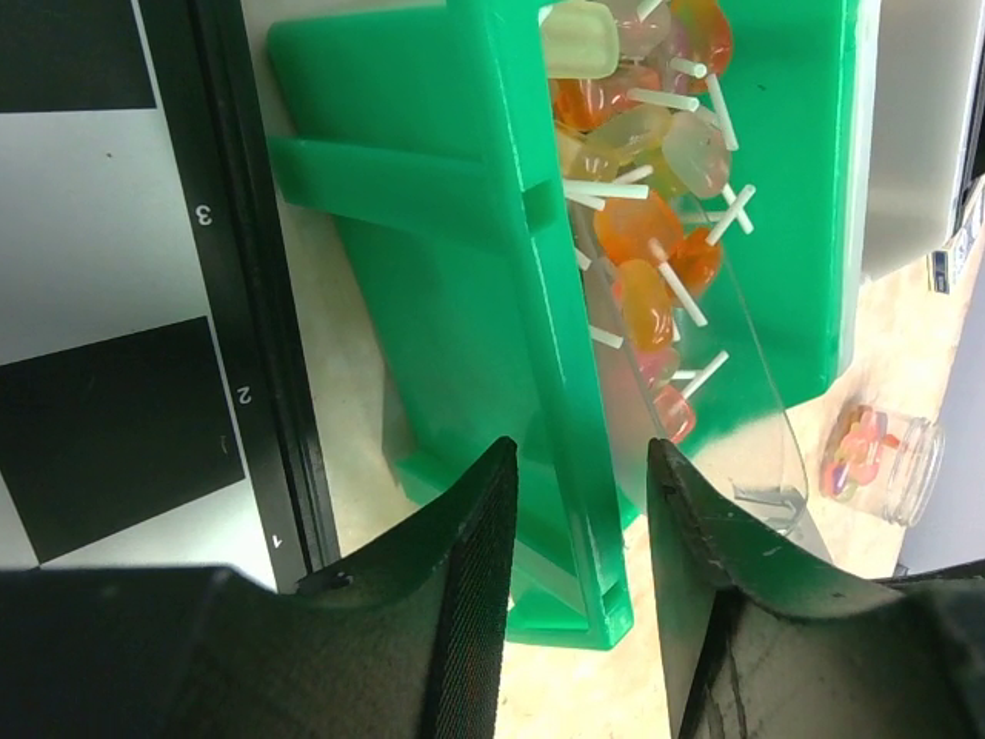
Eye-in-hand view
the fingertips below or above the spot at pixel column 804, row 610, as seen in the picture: above
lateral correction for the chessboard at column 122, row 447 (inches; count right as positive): -3.2
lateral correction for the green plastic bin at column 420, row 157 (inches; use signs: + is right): -1.0
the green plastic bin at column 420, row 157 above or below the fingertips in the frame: above
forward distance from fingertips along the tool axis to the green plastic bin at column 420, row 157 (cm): 1.3
